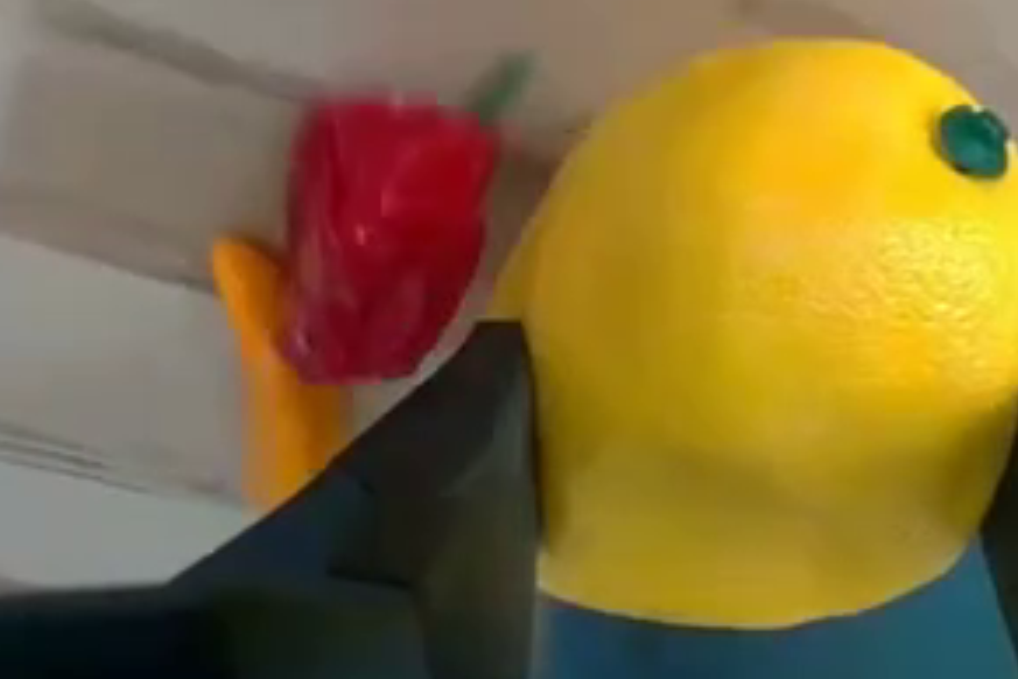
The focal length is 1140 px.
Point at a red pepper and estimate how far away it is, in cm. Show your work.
Position in the image: (393, 155)
Endpoints: (344, 383), (409, 103)
Apparent span = √((409 − 344)² + (383 − 103)²) = 287 px
True span ≈ 3.4 cm
Distance = focal length × true span ÷ apparent span = 1140 × 3.4 ÷ 287 = 13.5 cm
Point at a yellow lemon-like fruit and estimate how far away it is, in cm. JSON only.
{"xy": [774, 281], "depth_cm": 8.7}
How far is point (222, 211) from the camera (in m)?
0.142
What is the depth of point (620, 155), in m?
0.097
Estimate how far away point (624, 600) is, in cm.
10.1
